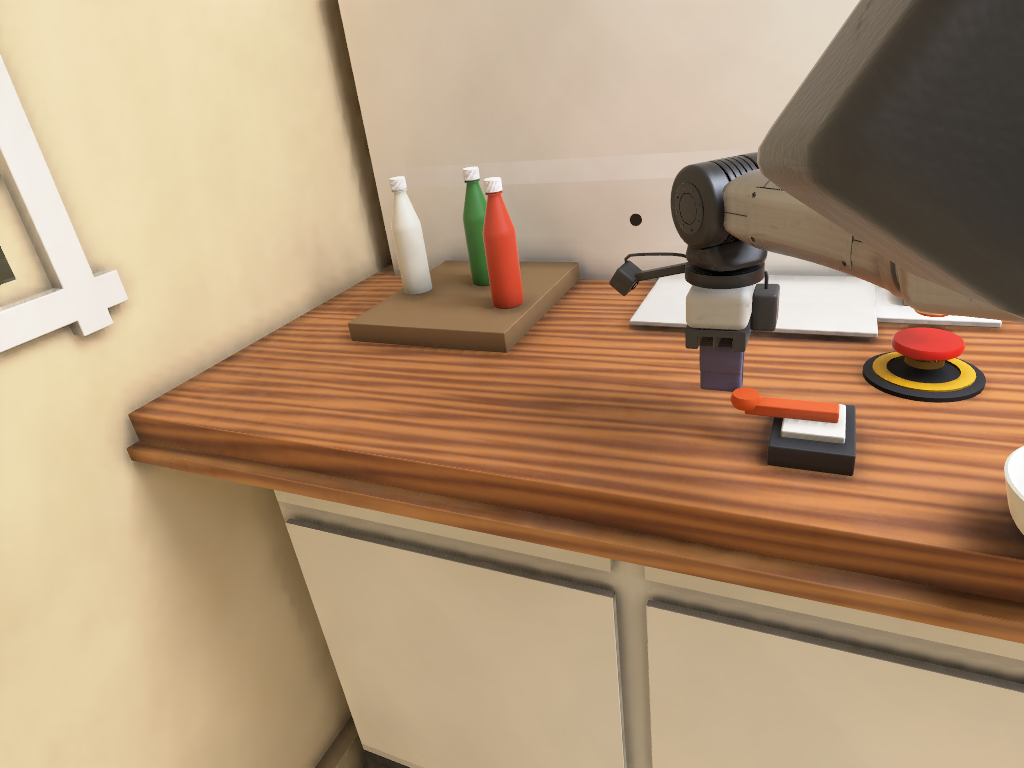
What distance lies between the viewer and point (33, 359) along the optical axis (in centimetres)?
75.3

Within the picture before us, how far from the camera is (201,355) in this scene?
958 millimetres

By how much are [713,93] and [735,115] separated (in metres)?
0.043

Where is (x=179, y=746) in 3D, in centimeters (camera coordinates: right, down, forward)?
(-49.5, 53.9, 98.4)

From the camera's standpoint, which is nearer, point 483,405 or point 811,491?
point 811,491

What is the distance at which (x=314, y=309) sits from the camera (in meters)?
1.153

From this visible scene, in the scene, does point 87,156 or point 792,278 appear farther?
point 792,278

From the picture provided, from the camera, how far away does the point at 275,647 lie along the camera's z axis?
1150mm

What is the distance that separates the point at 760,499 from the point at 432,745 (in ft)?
2.826

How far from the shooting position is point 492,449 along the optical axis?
68.0 cm

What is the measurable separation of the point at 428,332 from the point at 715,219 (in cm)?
48.2

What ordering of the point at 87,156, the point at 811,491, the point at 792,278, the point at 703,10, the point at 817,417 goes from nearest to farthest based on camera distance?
the point at 811,491
the point at 817,417
the point at 87,156
the point at 703,10
the point at 792,278

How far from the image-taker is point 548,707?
0.955m

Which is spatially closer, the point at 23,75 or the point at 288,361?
the point at 23,75

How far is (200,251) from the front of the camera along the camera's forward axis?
94.1 cm

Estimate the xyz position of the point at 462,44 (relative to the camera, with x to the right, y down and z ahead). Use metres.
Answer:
(-0.077, -0.526, 1.024)

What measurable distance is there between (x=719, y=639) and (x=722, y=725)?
0.148 metres

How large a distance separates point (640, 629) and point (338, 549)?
454 millimetres

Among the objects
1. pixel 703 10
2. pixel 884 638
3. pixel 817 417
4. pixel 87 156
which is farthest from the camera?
pixel 703 10

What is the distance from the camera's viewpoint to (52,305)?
74.8 centimetres

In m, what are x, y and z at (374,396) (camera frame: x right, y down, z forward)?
(-0.171, 0.016, 0.821)

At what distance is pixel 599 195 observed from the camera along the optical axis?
104.5 cm

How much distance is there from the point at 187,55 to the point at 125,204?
23.1 centimetres
